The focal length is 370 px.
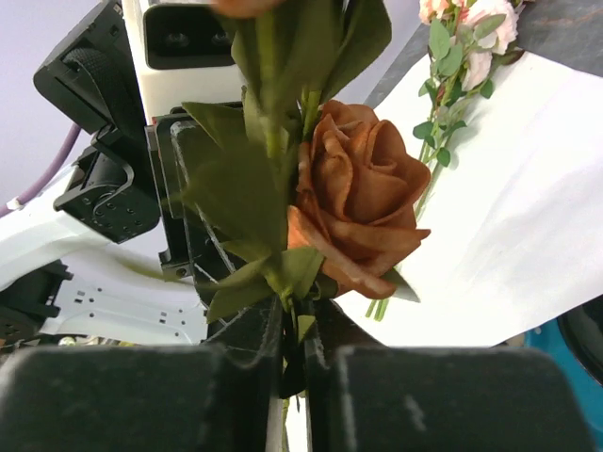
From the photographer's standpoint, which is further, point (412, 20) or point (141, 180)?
point (412, 20)

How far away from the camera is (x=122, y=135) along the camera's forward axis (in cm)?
24.4

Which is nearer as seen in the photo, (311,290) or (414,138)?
(311,290)

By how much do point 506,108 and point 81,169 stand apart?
0.490 metres

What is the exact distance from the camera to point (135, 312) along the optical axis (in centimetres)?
49.9

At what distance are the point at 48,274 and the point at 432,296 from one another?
458 millimetres

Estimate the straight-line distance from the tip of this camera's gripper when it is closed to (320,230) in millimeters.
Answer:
47

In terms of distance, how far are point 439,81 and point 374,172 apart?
0.483 metres

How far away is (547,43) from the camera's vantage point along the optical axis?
1.535 feet

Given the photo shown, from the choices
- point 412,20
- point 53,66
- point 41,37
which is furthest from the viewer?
point 412,20

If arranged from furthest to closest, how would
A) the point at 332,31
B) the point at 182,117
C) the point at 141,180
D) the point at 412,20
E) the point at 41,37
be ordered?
the point at 412,20, the point at 41,37, the point at 141,180, the point at 182,117, the point at 332,31

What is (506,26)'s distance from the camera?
0.455 m

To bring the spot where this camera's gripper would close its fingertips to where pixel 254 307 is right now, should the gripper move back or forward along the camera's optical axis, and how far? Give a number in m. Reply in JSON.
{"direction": "back", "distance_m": 0.046}

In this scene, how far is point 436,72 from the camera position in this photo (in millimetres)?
505

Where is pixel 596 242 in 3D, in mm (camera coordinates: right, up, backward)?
(226, -12, -276)

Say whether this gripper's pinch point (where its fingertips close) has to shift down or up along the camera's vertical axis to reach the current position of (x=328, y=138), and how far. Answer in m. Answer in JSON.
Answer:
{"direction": "up", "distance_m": 0.046}

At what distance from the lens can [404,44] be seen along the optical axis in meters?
0.708

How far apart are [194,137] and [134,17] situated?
0.170ft

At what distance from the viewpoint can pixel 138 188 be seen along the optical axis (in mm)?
255

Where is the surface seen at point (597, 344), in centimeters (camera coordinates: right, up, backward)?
(21.6, -8.5, -26.4)

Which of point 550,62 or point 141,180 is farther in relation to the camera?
point 550,62

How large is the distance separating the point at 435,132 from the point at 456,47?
10.9 cm

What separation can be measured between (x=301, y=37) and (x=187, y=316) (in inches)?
20.09

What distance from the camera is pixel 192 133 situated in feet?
0.495

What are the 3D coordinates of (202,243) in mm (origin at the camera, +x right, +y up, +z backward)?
(-50, -8, -188)

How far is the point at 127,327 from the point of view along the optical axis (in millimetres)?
483

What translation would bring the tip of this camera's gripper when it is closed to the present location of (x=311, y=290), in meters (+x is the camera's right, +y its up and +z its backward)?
(0.005, 0.001, 0.037)
